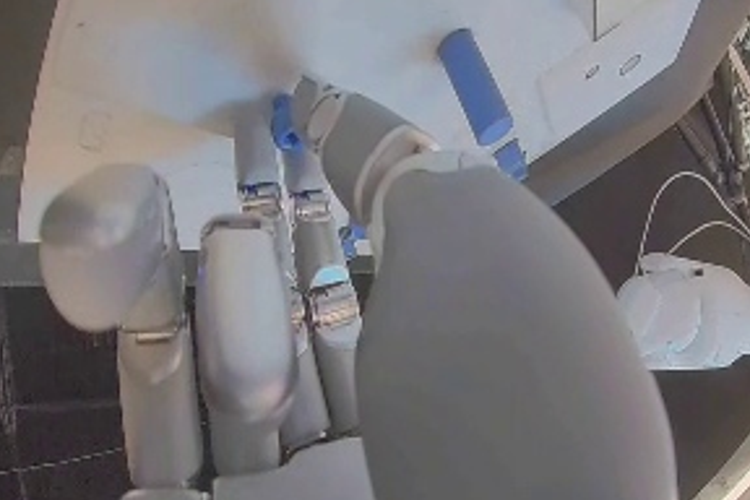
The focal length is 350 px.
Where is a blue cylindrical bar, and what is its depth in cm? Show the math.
Location: (464, 63)
Endpoints: (451, 35), (499, 139)
Size in the image = √((499 - 451)² + (139 - 35)²) = 115 px
Actual size ≈ 4.4 cm
Depth = focal length × actual size / size in the image = 350 × 4.4 / 115 = 13.4 cm
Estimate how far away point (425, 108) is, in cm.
20.0
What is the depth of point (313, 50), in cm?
13.5
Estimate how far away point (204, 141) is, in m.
0.152
